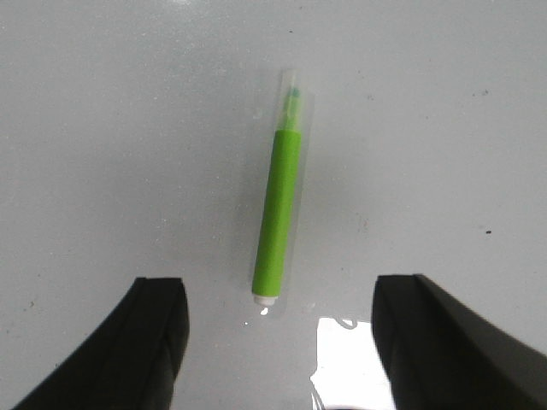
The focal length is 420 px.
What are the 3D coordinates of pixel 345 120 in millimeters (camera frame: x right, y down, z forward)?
(44, -44, 248)

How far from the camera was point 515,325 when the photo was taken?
9.34 inches

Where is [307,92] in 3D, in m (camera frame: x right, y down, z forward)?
(0.022, -0.061, 0.249)

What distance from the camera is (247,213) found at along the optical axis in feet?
0.809

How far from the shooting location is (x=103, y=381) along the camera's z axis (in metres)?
0.075

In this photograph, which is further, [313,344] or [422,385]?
[313,344]

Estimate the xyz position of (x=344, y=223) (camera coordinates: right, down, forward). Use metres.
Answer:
(0.043, 0.016, 0.244)

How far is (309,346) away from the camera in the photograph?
0.788 feet

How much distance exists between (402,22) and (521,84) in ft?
0.255

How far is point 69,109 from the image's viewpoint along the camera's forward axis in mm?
253

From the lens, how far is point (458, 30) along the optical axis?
0.817 ft

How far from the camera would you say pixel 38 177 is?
9.89 inches

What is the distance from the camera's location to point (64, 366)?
78 mm

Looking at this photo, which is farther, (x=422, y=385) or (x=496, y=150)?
(x=496, y=150)

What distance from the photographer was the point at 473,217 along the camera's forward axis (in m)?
0.242

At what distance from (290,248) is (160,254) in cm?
7.6

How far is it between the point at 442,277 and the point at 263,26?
17.9 cm

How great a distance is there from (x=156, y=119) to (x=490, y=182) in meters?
0.197

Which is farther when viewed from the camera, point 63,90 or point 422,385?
point 63,90

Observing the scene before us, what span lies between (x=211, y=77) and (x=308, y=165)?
0.078 meters

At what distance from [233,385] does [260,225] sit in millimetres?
91
